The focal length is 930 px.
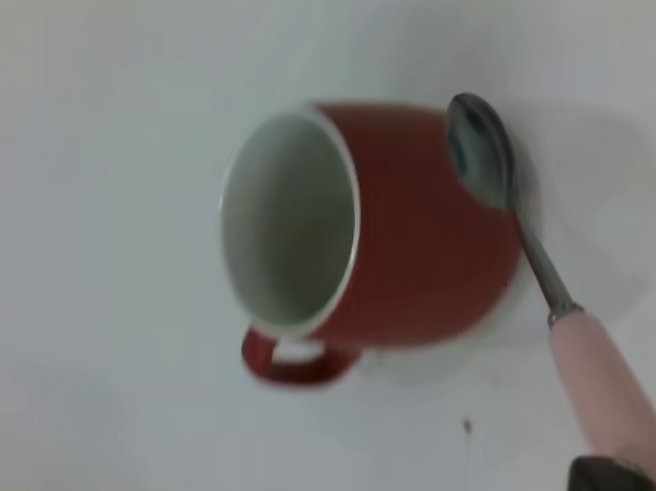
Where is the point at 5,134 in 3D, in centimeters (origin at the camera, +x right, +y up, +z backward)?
(-24.3, 8.4, -70.4)

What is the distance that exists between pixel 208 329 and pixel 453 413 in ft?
0.571

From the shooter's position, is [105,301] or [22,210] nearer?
[105,301]

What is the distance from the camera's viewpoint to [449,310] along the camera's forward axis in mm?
336

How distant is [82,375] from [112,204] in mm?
116

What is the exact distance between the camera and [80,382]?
60.8cm

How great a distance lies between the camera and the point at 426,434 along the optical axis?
0.386m

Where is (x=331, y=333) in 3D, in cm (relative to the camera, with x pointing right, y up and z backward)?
(0.1, -3.0, -31.3)

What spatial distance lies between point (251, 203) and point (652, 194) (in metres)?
0.141

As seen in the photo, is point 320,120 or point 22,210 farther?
point 22,210

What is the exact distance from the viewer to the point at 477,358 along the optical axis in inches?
14.52

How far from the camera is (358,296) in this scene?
0.302 metres

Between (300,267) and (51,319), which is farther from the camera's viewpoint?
(51,319)

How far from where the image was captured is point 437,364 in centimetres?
38.3

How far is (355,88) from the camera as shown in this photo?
0.425 m

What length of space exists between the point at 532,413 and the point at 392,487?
3.20 inches

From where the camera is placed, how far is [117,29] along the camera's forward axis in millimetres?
585
